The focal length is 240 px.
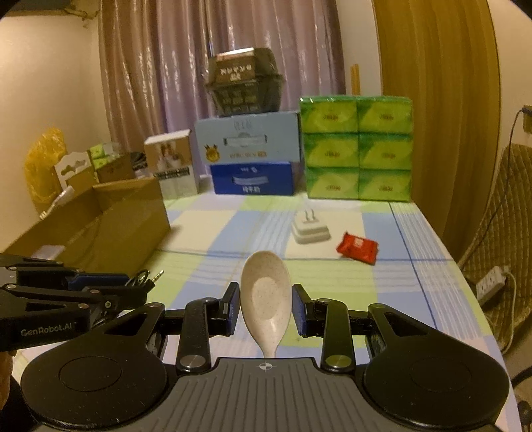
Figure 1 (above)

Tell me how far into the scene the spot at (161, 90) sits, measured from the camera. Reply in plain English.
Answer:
Looks like 146.4 cm.
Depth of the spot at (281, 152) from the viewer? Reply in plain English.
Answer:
Depth: 59.1 cm.
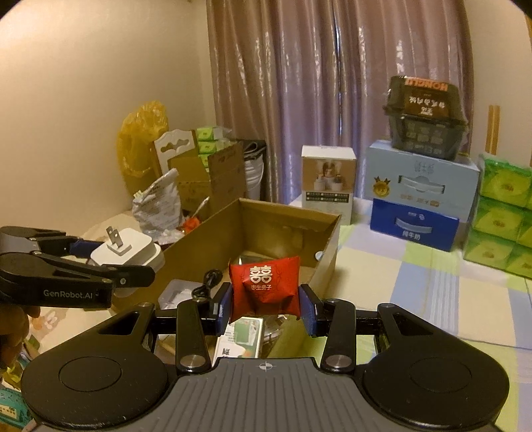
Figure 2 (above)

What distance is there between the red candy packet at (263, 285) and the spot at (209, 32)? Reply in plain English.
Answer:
Roughly 213.4 cm.
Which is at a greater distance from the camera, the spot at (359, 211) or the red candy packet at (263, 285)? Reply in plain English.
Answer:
the spot at (359, 211)
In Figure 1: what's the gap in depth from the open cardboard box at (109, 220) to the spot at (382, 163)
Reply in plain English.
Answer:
Estimated 18.1 cm.
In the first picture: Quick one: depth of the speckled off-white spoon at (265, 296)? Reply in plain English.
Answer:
I'd say 13.9 cm.
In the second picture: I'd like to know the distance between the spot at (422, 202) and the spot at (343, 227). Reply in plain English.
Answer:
Estimated: 22.1 cm.
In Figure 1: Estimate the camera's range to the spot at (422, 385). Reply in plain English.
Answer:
4.1 cm from the camera.
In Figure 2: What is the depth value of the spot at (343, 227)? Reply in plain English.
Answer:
The depth is 63.1 cm.
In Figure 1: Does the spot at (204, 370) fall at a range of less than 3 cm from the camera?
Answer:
nope
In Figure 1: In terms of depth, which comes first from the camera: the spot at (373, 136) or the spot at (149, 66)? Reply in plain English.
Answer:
The spot at (373, 136), by the look of it.
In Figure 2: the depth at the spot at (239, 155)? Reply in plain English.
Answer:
143.0 cm, roughly.
